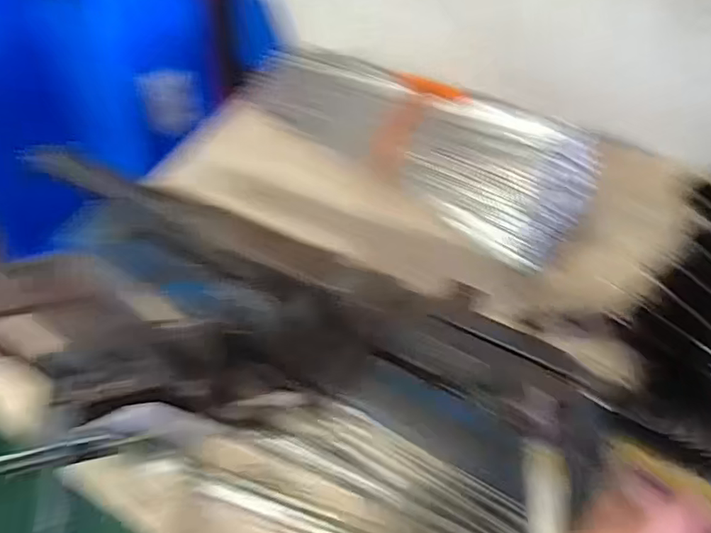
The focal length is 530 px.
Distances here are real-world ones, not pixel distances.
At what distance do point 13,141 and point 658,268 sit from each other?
1.160m

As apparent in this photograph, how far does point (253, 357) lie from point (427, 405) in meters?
0.184

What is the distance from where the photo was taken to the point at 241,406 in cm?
44.4

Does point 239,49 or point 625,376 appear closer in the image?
point 625,376

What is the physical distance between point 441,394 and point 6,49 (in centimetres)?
105.1

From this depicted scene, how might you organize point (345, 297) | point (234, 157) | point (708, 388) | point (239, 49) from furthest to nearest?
point (239, 49)
point (234, 157)
point (708, 388)
point (345, 297)

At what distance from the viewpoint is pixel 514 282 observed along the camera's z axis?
570 mm

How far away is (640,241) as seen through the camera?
52.1 cm

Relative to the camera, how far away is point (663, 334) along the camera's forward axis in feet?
1.540

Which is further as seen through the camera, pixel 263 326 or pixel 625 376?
pixel 263 326

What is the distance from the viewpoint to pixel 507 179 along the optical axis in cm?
51.4

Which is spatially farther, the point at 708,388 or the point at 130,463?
the point at 130,463

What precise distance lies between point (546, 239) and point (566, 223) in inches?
1.36

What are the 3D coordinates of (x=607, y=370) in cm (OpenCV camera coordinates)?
(23.9, 9.7, 48.1)

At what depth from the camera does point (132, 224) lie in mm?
660

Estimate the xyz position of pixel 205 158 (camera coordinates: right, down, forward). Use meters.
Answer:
(-0.207, -0.157, 0.771)

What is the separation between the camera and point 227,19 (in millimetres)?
1154

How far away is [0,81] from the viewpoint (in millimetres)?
1062

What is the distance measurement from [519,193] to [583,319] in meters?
0.144

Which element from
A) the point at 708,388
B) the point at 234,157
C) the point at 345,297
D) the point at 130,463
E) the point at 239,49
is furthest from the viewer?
the point at 239,49

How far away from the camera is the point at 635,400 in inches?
18.43

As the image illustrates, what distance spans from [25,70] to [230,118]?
53.3 centimetres

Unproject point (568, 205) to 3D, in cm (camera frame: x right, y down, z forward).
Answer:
(22.2, -6.3, 51.8)
